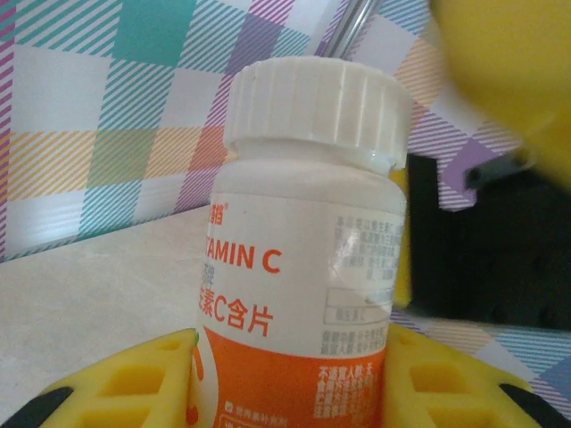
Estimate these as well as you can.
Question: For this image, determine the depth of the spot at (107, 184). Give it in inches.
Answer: Approx. 19 in.

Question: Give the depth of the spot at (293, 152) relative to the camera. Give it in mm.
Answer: Approx. 69 mm.

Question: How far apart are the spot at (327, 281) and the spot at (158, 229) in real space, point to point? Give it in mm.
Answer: Approx. 546 mm.

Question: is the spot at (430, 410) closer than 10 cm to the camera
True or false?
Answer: True.

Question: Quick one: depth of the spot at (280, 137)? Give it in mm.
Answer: Approx. 69 mm.

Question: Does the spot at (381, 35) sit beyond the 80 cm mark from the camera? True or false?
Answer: False.

